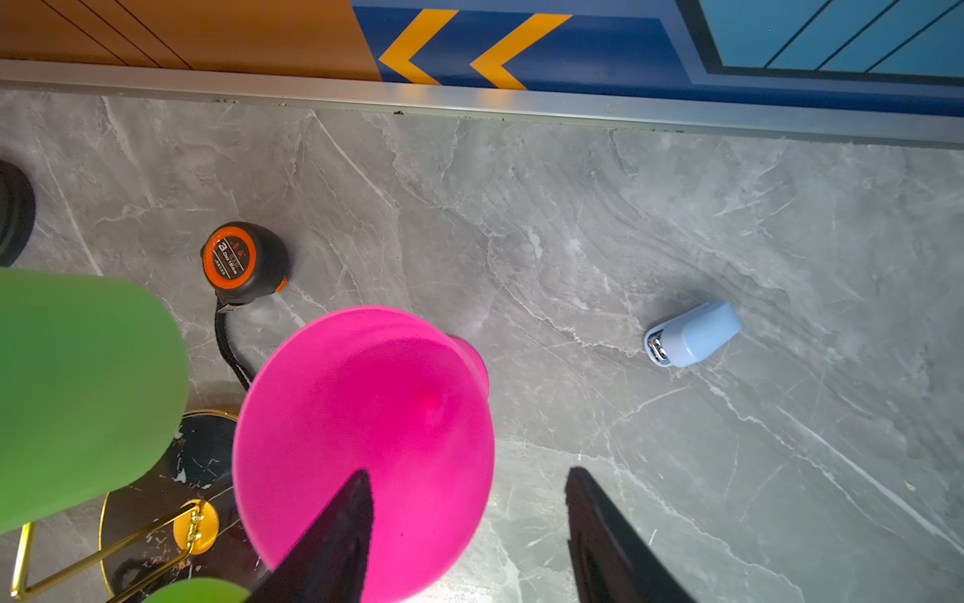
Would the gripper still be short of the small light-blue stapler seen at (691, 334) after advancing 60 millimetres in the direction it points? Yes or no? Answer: Yes
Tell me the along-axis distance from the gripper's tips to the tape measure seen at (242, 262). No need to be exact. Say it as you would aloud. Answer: One hundred seventy-four millimetres
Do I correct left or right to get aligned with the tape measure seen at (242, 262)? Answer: Left
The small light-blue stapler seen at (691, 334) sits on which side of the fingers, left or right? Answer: Right
